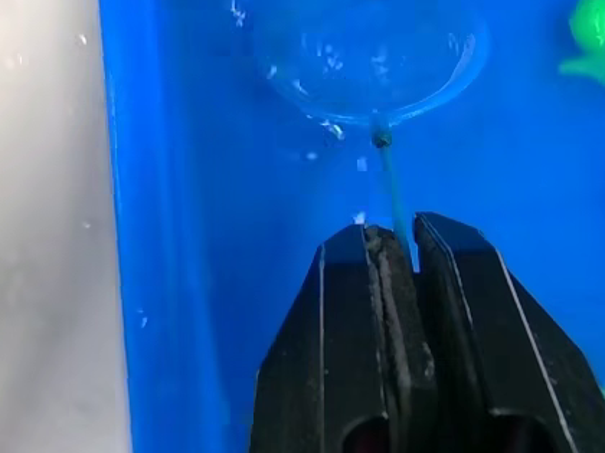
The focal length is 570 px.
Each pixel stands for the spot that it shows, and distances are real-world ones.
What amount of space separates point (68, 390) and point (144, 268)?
7.1 cm

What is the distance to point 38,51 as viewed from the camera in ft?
0.597

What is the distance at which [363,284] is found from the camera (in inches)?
2.73

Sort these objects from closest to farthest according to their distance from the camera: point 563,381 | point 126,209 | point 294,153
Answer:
point 563,381 < point 126,209 < point 294,153

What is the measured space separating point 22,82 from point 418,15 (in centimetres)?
12.4

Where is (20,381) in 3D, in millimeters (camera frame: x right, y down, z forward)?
(-75, 42, 157)

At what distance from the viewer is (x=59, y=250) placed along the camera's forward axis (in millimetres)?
167

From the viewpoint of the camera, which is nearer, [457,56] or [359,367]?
[359,367]

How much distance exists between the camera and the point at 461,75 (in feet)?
0.551

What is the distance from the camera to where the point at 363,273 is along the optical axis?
0.232ft

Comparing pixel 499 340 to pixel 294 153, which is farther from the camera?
pixel 294 153

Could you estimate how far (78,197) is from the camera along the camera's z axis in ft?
0.562

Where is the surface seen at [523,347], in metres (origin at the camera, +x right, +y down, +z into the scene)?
(0.024, 0.013, 0.059)

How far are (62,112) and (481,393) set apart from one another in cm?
16.0

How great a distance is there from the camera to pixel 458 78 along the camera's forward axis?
16.7cm

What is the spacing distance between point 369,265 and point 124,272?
4.7 cm

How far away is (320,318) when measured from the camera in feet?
0.213
